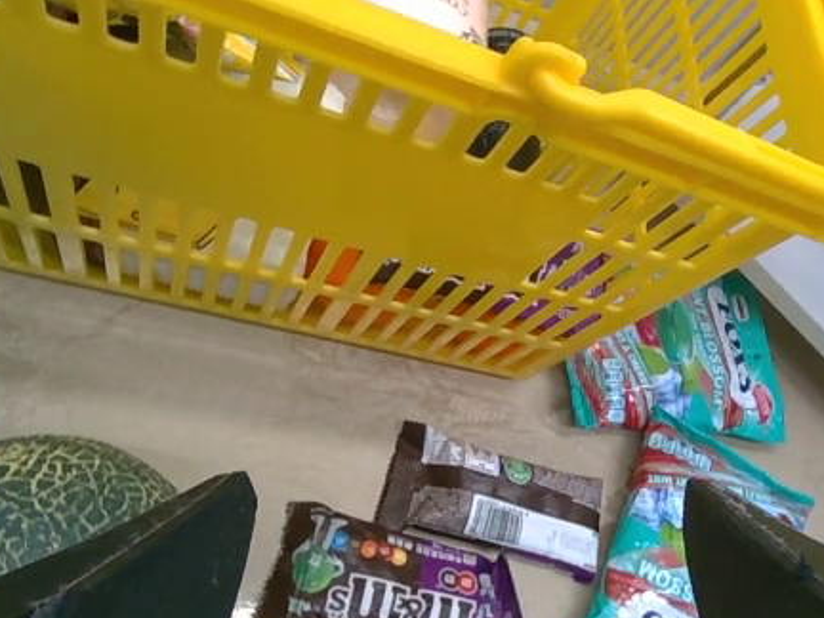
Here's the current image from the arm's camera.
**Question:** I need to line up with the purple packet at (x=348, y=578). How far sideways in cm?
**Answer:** 6.5 to the left

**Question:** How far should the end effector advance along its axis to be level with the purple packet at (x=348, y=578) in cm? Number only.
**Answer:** 7.9

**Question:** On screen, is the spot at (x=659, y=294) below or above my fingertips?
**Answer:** Above.

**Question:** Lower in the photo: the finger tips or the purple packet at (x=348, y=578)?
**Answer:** The purple packet at (x=348, y=578).

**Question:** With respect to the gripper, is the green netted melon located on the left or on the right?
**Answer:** left

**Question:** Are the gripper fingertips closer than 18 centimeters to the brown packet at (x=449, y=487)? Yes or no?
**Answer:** No.

